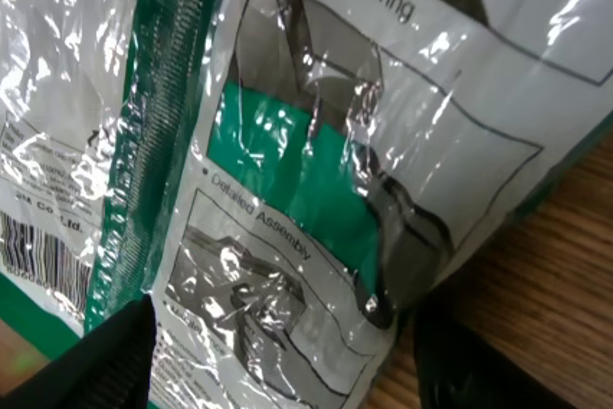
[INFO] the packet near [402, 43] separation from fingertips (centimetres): 6.1
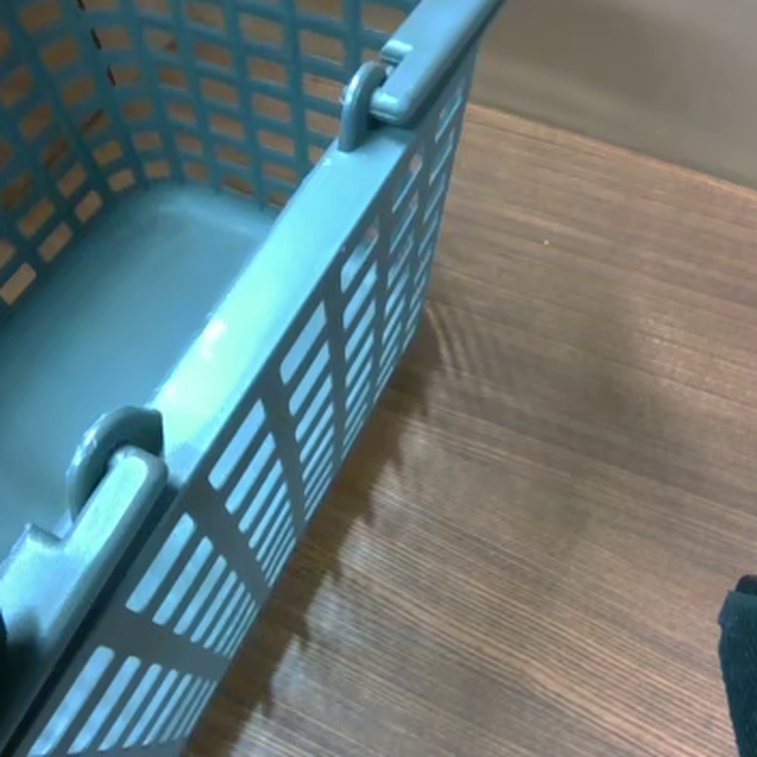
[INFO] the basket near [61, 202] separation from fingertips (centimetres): 42.6
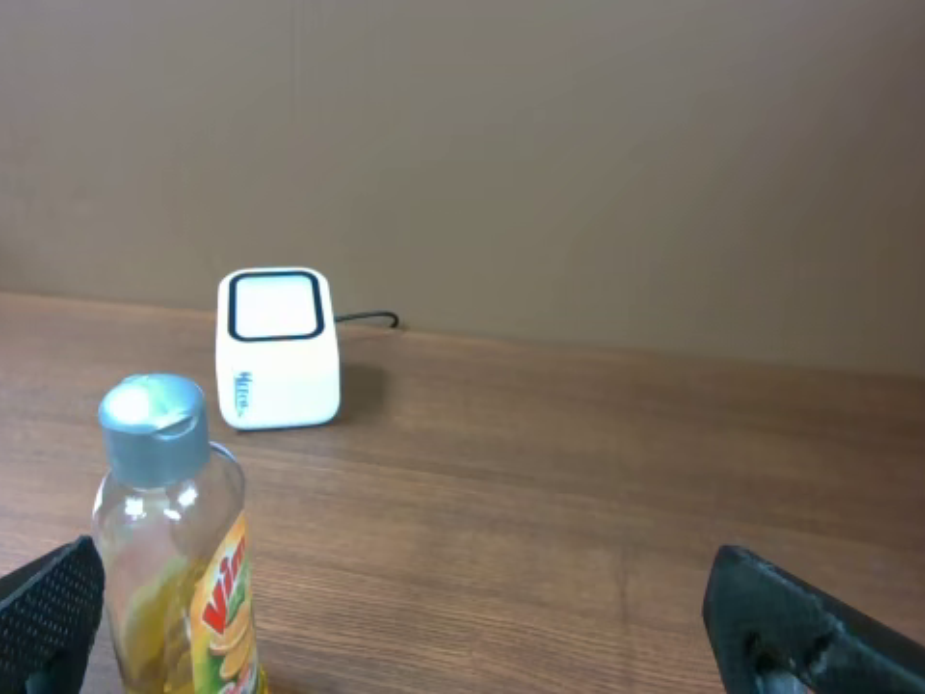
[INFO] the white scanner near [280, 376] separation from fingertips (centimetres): 37.1
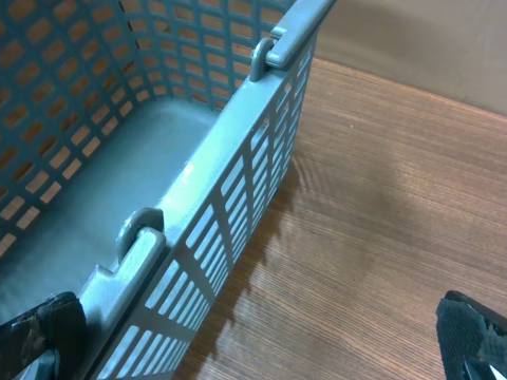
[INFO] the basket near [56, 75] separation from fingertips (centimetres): 36.2
